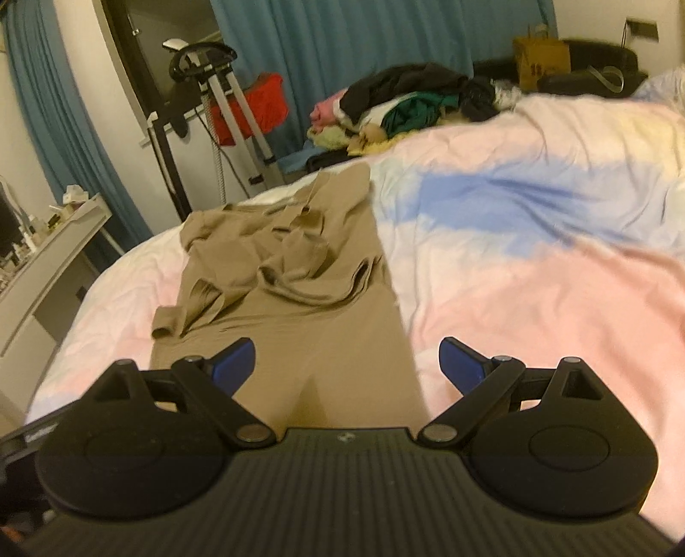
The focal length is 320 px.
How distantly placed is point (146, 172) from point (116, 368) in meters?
1.86

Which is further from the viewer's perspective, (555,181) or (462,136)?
(462,136)

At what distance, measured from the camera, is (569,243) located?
0.27 meters

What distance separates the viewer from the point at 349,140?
1156 mm

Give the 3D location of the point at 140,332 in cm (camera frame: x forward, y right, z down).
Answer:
(35.9, -28.2, 8.9)

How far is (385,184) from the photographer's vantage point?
0.45 m

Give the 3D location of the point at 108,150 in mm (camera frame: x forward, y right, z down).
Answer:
(1344, -1371, -664)

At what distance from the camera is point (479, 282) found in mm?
272

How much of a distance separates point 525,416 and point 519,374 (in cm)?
2.4

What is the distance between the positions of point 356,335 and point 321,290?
0.06 m

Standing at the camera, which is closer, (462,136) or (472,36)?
(462,136)

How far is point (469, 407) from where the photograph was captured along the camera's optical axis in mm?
66

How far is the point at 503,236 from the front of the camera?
0.30 meters

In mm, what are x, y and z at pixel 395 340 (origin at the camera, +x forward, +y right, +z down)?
(243, 37, 57)

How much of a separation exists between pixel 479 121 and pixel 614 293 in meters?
0.94

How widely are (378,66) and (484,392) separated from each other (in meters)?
1.56

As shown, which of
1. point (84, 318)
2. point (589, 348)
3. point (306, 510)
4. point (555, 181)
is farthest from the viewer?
point (84, 318)

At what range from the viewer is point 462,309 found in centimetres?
25.8

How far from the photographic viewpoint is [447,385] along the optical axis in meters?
0.21

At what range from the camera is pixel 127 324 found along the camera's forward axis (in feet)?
1.25

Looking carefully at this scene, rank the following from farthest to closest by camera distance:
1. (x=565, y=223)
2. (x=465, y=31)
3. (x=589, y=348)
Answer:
(x=465, y=31)
(x=565, y=223)
(x=589, y=348)

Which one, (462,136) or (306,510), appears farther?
(462,136)

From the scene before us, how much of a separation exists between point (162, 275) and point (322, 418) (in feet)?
1.28
